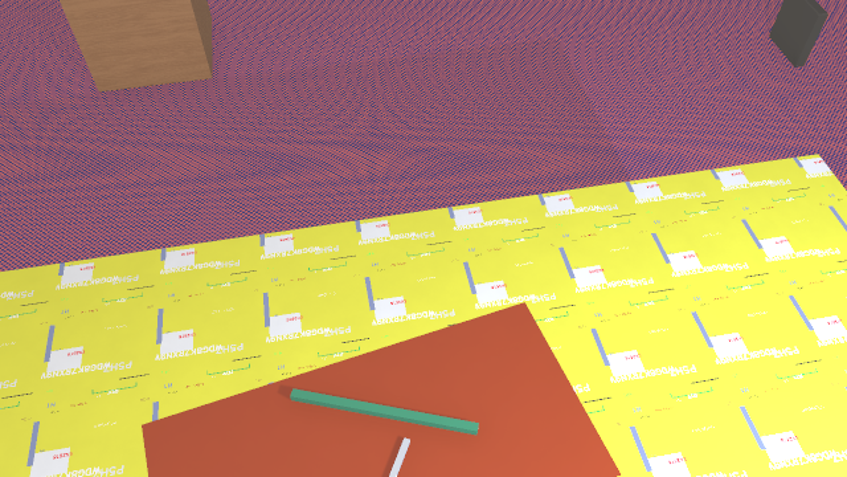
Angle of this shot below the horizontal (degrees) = 50
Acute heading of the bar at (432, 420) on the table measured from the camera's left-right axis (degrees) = 12
